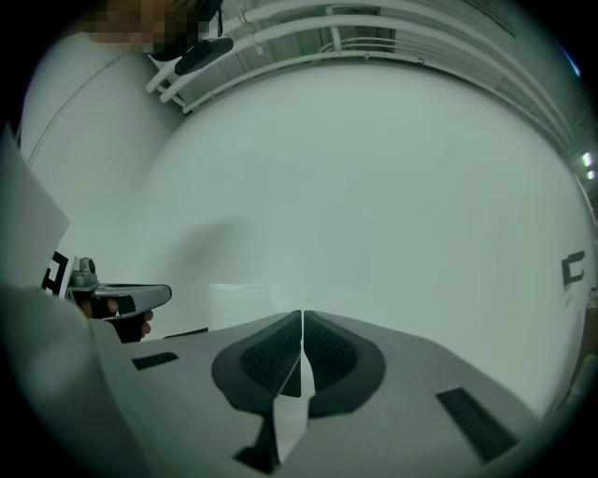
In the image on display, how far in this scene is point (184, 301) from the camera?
24.7cm

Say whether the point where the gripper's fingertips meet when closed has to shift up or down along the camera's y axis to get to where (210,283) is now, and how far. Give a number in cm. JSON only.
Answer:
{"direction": "down", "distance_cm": 3.5}

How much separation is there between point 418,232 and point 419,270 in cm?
6.0

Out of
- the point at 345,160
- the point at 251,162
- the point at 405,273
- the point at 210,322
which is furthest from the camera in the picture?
the point at 251,162

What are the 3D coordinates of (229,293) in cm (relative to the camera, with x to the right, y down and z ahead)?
(-12.7, 9.8, 22.8)

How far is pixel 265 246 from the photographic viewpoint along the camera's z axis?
24.0cm

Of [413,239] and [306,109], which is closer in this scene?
[413,239]

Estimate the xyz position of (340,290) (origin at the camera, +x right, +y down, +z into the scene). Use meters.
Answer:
(0.058, 0.075, 0.191)

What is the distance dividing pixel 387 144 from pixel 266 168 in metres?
0.284

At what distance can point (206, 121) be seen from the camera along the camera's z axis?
24.03 inches

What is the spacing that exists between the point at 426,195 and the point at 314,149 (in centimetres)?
25.1

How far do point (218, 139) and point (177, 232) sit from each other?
15.58 inches

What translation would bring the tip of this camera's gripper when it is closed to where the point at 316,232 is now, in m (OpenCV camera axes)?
(0.033, -0.063, 0.120)

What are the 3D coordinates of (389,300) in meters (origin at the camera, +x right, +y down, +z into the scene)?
(0.126, 0.087, 0.171)

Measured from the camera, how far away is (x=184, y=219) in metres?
0.326

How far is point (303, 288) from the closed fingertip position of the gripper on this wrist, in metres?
0.101

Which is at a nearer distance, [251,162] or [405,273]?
[405,273]

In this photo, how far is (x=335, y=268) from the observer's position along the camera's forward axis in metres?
0.203

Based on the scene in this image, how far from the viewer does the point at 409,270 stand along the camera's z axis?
17.5 centimetres

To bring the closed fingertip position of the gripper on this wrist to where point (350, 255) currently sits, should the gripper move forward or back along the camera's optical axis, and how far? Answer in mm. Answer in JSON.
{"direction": "forward", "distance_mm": 97}

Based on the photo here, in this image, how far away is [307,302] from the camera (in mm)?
196

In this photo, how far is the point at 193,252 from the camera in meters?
0.279

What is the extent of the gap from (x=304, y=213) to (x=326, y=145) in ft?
0.611

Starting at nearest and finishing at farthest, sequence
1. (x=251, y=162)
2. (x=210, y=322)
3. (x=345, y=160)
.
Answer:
(x=210, y=322) → (x=345, y=160) → (x=251, y=162)

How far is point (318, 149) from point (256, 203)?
18.4 centimetres

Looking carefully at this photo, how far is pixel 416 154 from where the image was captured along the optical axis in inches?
9.08

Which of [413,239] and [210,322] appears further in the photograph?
[210,322]
